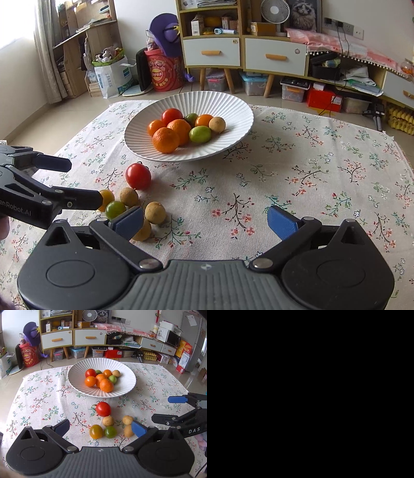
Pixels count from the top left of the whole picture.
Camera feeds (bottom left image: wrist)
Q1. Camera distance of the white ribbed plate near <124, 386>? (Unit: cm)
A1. approx. 26.7 centimetres

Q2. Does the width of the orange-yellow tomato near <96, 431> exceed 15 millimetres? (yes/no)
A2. yes

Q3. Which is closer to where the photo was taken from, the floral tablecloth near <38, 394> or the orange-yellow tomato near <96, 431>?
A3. the orange-yellow tomato

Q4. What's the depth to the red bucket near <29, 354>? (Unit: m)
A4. approx. 0.854 metres

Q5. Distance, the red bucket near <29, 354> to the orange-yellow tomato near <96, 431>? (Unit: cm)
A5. approx. 125.7 centimetres

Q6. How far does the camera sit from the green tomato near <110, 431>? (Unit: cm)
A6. approx. 18.2 centimetres

